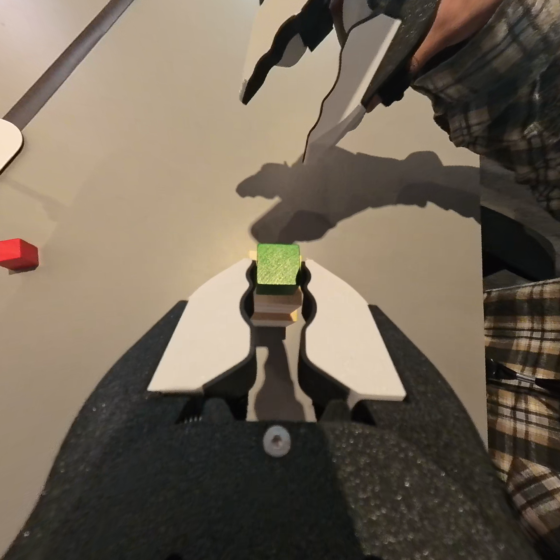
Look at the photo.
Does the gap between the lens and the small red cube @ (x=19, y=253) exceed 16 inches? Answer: No
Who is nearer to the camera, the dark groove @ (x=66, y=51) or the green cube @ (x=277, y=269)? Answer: green cube
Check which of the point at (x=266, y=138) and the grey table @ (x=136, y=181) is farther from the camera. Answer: point at (x=266, y=138)
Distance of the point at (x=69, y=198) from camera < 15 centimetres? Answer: No
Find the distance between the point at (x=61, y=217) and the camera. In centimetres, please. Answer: 24.0
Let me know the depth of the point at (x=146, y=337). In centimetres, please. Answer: 7.7
